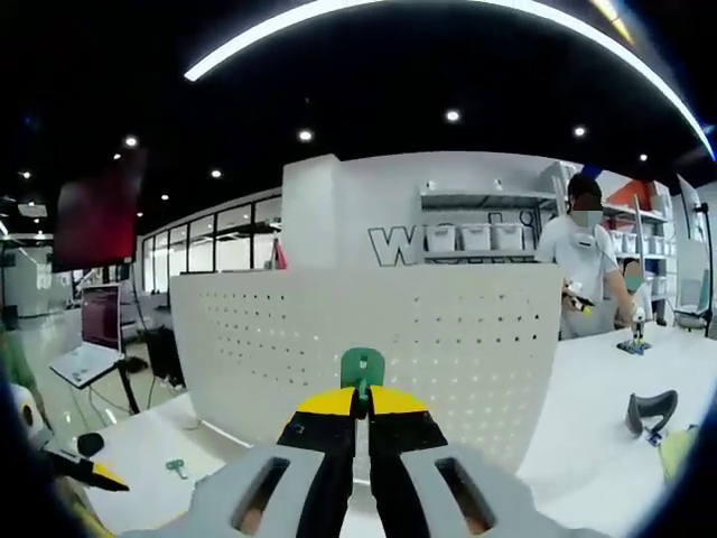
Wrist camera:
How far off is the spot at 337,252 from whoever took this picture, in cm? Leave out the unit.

275

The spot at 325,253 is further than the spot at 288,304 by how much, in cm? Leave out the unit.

235

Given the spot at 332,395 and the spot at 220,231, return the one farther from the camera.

spot at 220,231

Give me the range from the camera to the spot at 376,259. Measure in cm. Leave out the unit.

276

